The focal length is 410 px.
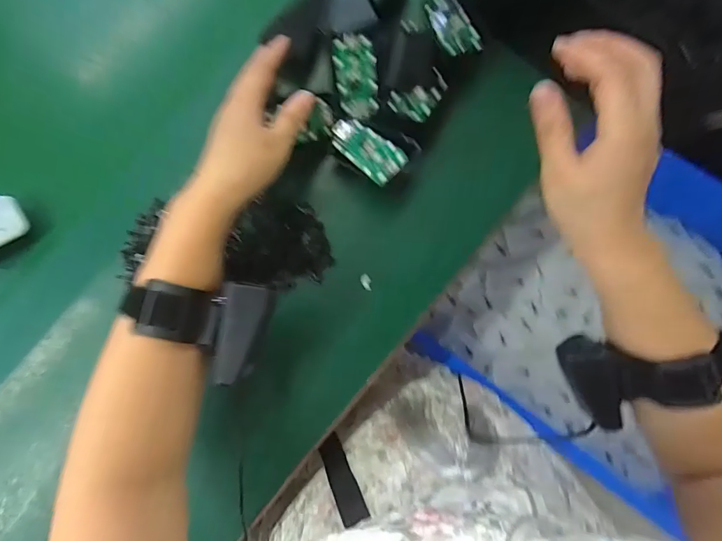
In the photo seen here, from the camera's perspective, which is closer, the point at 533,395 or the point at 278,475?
the point at 278,475

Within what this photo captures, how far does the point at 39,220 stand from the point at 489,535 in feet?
1.416

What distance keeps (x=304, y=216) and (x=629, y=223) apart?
9.43 inches

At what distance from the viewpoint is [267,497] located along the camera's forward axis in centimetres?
34.4

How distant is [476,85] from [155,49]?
0.469m

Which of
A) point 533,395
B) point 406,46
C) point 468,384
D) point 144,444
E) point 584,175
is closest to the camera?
point 144,444

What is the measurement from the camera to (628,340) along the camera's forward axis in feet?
0.995

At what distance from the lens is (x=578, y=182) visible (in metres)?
0.279

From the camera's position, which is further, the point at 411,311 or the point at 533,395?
the point at 533,395

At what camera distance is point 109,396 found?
235 mm

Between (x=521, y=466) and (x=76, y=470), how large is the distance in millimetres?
342

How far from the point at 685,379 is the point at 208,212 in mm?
322

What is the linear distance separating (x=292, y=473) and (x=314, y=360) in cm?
9.6

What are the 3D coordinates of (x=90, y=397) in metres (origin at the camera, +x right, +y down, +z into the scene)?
(-0.167, 0.078, 0.239)

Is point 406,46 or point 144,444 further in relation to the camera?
point 406,46

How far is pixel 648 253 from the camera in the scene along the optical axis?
0.944ft

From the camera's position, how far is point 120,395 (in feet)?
0.778

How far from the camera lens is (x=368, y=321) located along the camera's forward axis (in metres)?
0.366

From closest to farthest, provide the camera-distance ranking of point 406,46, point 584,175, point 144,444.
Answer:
1. point 144,444
2. point 584,175
3. point 406,46

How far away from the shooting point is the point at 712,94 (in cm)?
42.3

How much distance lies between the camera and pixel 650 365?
29.6 centimetres

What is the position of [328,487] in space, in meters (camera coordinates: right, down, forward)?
(-0.030, 0.193, 0.365)

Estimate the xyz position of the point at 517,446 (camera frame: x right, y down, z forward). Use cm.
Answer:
(14.2, 16.3, 40.0)
